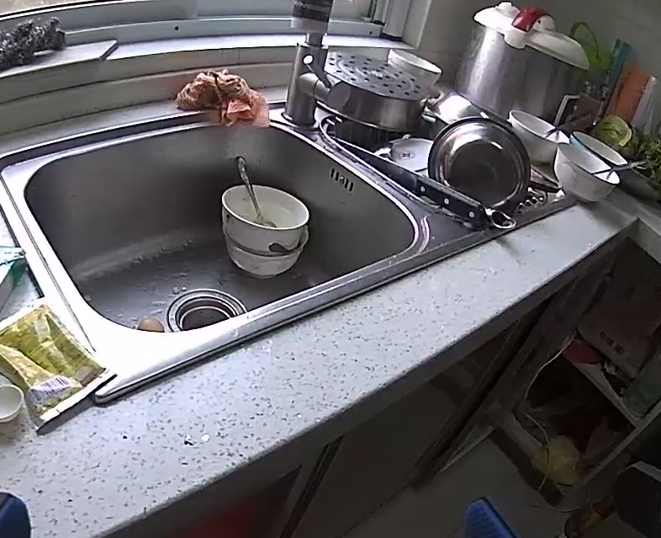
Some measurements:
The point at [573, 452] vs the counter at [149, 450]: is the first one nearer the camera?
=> no
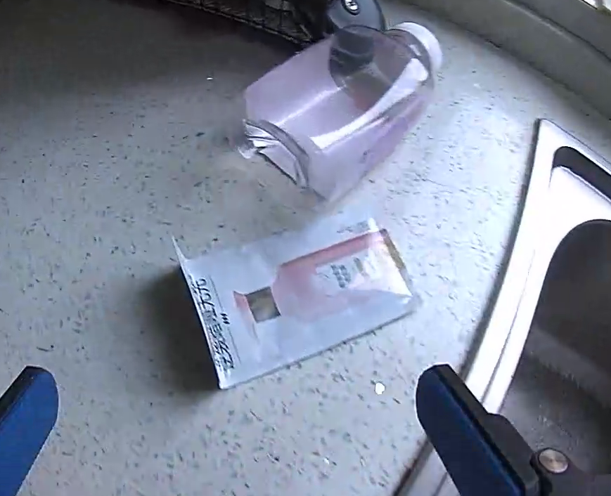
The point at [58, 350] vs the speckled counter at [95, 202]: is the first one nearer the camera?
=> yes
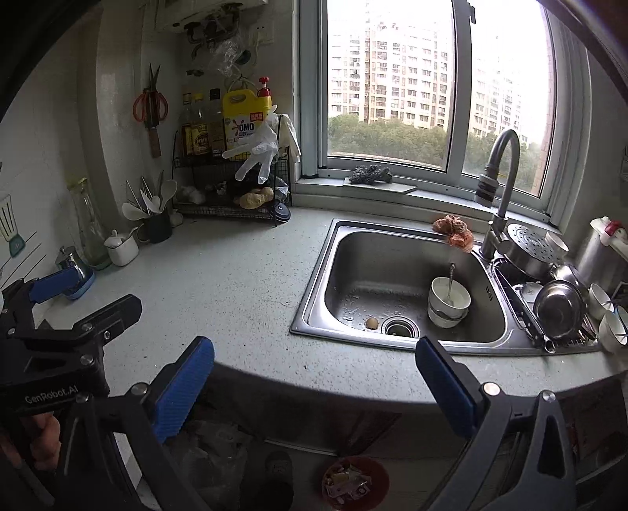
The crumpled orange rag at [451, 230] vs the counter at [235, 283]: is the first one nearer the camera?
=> no
